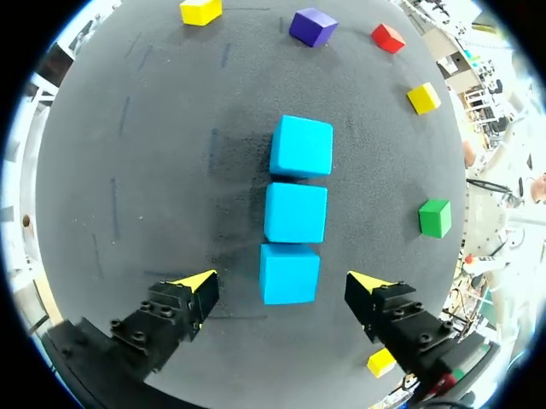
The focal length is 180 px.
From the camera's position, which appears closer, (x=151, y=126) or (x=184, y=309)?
(x=184, y=309)

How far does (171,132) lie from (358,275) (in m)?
0.154

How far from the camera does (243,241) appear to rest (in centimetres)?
11.6

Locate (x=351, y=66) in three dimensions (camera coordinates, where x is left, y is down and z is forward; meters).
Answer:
(-0.070, -0.140, 0.126)

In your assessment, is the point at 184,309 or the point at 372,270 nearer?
the point at 184,309

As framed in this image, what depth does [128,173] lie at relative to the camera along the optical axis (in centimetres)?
9.5

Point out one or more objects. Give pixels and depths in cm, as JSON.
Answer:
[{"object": "end blue cube", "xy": [290, 273], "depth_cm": 9.2}]

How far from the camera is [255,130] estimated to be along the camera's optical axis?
113 mm

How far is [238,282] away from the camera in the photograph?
11.7cm

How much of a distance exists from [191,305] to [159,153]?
0.099 metres

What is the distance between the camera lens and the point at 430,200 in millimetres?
153

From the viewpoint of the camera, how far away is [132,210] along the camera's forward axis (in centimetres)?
9.7

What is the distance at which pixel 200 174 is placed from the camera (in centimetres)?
10.8

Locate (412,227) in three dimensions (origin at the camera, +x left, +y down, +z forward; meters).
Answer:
(-0.136, 0.020, 0.150)

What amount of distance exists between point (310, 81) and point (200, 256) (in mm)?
158

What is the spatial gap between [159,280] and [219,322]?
5.6 centimetres

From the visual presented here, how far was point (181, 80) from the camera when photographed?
98 mm

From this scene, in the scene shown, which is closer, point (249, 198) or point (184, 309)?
point (184, 309)
